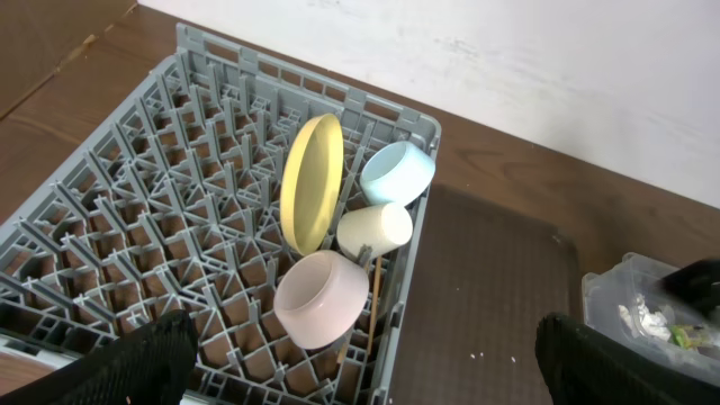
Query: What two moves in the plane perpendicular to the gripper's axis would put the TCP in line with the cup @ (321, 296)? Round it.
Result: The gripper should go 4 centimeters left and 19 centimeters down.
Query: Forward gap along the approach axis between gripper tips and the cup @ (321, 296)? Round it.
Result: The cup @ (321, 296): 24 centimeters.
